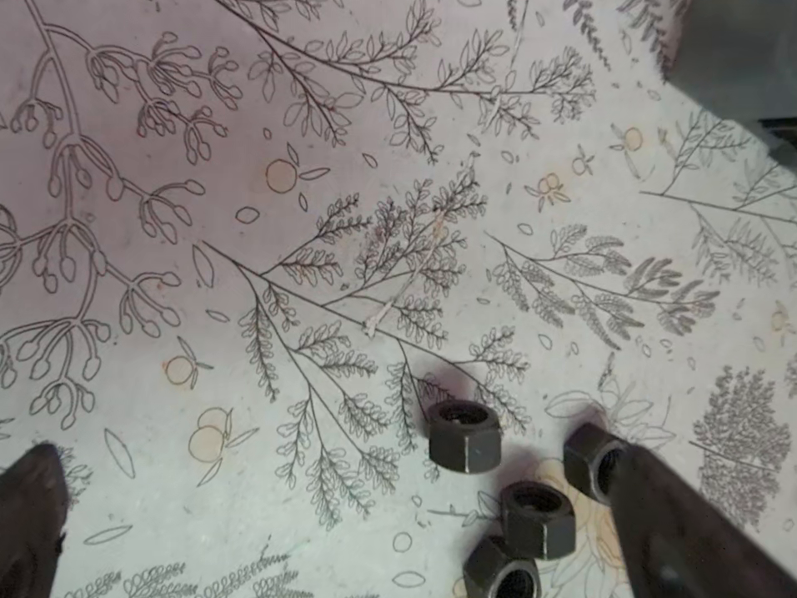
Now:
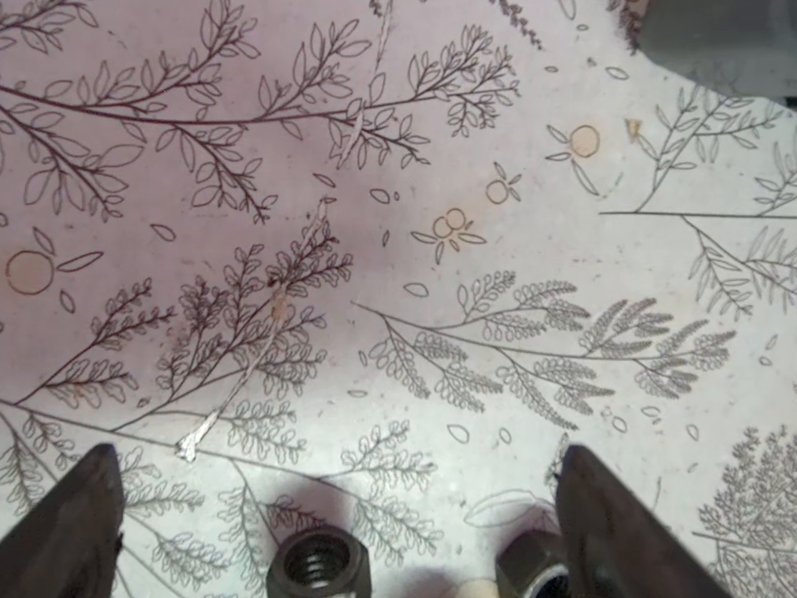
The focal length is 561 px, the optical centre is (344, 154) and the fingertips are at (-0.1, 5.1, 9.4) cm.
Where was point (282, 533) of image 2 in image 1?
[426, 403]
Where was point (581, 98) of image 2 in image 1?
[632, 109]
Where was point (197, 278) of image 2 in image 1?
[388, 198]
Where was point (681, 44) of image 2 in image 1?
[703, 76]
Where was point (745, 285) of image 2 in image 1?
[726, 258]
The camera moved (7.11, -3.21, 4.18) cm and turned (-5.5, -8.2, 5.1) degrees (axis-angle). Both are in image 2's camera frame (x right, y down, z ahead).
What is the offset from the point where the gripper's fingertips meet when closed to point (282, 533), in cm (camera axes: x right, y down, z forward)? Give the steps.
In image 1: (426, 403)
Lens distortion: small
Corrected for the turn = (426, 403) rotated by (5.5, 8.2, -5.1) degrees = (525, 337)
Disparity in x = 525 - 282 = 243 px
Pixels from centre = 525 - 344 = 181 px
Depth = (focal length × move right - pixels from centre × move ahead) / disparity = (561 × 7.11 - 181 × 4.18) / 243 = (3988.71 - 756.58) / 243 = 3232.13 / 243 = 13.3 cm
Right of the camera ≈ -1.5 cm
Down from the camera ≈ 8.4 cm
Offset = (right, down, depth) - fingertips = (-1.5, 8.4, 13.3) - (-0.1, 5.1, 9.4) = (-1.4, 3.3, 3.9) cm
If I closed now, would that point be between the fingertips? no
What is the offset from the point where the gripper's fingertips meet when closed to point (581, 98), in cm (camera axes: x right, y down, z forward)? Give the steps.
In image 1: (632, 109)
Lens distortion: small
Corrected for the turn = (632, 109) rotated by (5.5, 8.2, -5.1) degrees = (739, 15)
Disparity in x = 739 - 581 = 158 px
Pixels from centre = 739 - 344 = 395 px
Depth = (focal length × move right - pixels from centre × move ahead) / disparity = (561 × 7.11 - 395 × 4.18) / 158 = (3988.71 - 1651.1) / 158 = 2337.61 / 158 = 14.8 cm
Right of the camera = (x - centre x) × depth / focal length = (581 - 344) × 14.8 / 561 = 6.3 cm
Down from the camera = (y - centre y) × depth / focal length = (98 - 154) × 14.8 / 561 = -1.5 cm
Offset = (right, down, depth) - fingertips = (6.3, -1.5, 14.8) - (-0.1, 5.1, 9.4) = (6.4, -6.6, 5.4) cm
If I closed now, would that point be between the fingertips? no
